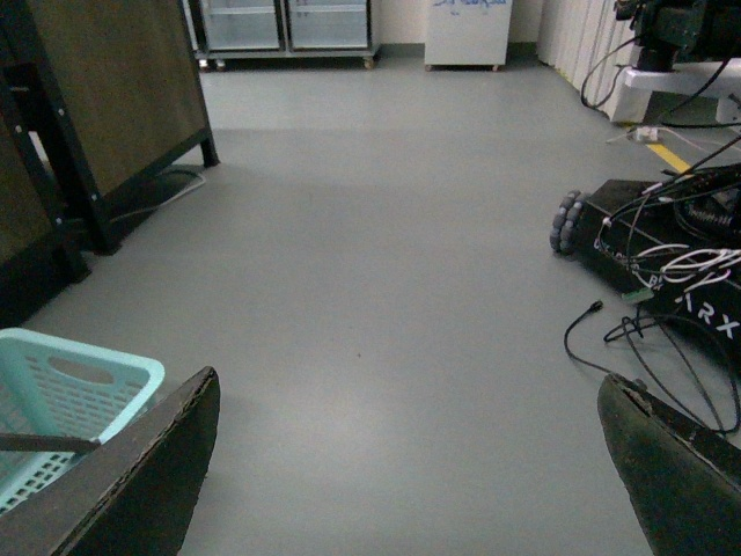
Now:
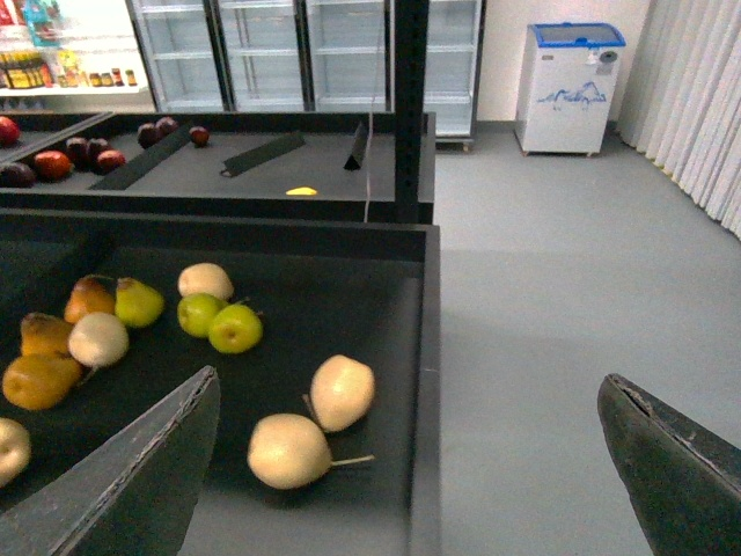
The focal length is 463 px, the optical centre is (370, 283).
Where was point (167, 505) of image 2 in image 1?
on the gripper
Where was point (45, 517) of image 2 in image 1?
on the gripper
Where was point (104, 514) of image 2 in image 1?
on the gripper
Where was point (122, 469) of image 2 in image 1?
on the gripper
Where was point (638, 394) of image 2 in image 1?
on the gripper
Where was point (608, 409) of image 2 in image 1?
on the gripper
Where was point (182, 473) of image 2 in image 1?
on the gripper
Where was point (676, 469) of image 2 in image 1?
on the gripper
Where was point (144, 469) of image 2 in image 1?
on the gripper
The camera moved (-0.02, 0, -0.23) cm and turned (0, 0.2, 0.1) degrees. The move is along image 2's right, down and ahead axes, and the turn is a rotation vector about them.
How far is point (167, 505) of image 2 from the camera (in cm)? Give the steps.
In image 1: it moves with the camera, so can't triangulate
Depth by eye ≈ 7.9 cm
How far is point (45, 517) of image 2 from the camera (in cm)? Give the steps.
In image 1: it moves with the camera, so can't triangulate
Depth by eye ≈ 6.1 cm
